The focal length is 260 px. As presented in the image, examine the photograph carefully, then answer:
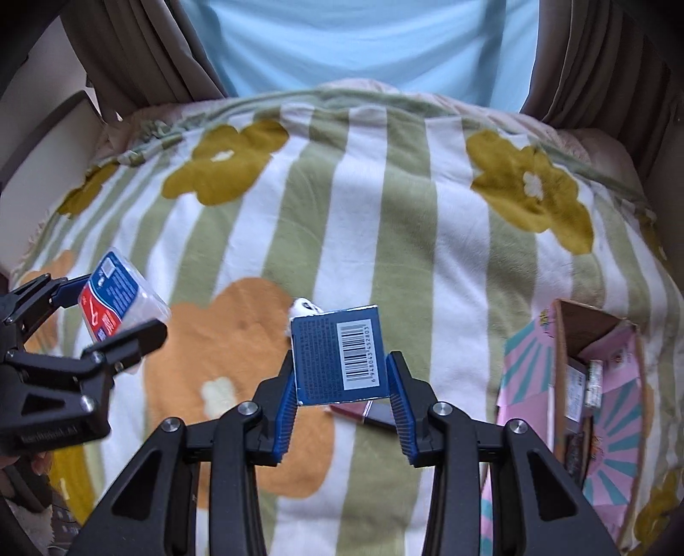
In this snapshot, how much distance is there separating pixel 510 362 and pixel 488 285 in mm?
98

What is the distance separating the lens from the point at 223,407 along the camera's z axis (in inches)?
9.96

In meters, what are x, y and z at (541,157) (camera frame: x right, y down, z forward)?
(0.378, -0.257, 0.338)

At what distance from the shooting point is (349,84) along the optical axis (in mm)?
457

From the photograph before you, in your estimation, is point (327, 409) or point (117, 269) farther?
point (327, 409)

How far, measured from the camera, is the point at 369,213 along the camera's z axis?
323mm

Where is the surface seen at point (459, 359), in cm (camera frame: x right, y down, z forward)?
(12.9, 7.3, 26.0)

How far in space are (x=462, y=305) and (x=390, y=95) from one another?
1.478 feet

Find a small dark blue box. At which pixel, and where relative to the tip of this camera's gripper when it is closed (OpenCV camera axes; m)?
(338, 355), offset (-0.002, -0.012, -0.029)

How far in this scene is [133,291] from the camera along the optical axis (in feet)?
0.358

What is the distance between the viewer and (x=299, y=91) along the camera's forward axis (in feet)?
1.548

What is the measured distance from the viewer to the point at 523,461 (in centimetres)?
4.5

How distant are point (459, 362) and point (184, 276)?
36.8cm

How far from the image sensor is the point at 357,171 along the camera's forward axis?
1.123ft

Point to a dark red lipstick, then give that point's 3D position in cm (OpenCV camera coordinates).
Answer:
(364,413), at (2.1, 11.7, 23.4)

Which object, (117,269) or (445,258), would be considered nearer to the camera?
(117,269)

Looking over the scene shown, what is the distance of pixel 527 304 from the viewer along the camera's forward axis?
27.5 cm

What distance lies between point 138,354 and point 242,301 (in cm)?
21.0

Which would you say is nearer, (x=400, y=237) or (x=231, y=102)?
(x=400, y=237)
